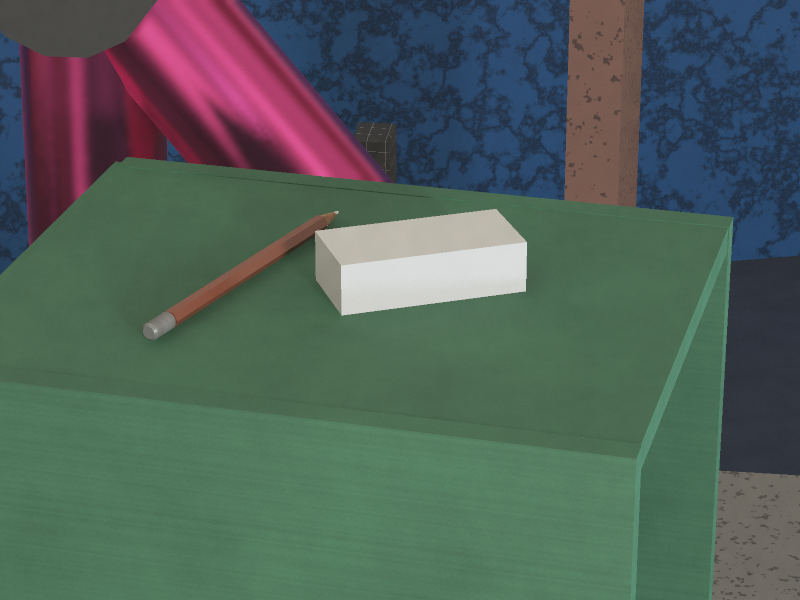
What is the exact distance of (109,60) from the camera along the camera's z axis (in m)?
1.310

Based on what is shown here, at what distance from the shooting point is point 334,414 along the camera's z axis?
966 millimetres

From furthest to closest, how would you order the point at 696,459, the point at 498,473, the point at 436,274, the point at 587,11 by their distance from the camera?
the point at 587,11 → the point at 696,459 → the point at 436,274 → the point at 498,473

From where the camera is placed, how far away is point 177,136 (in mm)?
1315

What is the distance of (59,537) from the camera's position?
1013 mm

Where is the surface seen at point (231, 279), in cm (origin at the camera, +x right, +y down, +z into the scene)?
(-6.8, -0.8, 106.5)

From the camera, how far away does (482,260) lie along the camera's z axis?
1057 mm

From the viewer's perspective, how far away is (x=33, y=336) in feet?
3.376

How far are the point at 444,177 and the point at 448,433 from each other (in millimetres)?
3695

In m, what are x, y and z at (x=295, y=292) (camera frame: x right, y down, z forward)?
(-0.043, -0.003, 1.068)

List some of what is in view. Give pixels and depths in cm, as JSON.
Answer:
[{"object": "pencil", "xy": [235, 277], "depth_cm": 106.7}]

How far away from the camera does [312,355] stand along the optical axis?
1.013 m

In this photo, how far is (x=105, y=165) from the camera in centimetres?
133.2

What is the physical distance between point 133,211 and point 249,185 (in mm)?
58

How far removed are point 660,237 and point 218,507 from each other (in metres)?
0.246

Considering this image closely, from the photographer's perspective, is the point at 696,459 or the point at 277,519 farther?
the point at 696,459

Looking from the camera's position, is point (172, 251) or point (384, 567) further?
point (172, 251)

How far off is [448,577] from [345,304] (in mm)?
130
